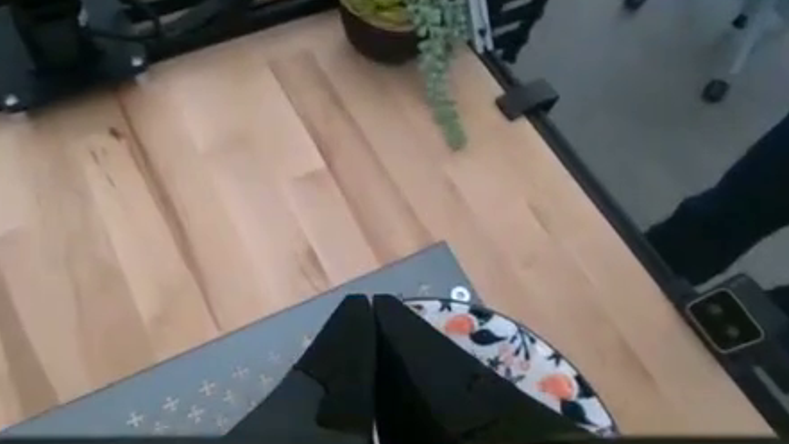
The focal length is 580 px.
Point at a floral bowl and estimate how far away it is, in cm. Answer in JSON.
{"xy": [523, 362], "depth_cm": 20.2}
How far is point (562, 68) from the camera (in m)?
1.71
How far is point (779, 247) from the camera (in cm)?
143.9
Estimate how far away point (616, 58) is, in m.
1.75
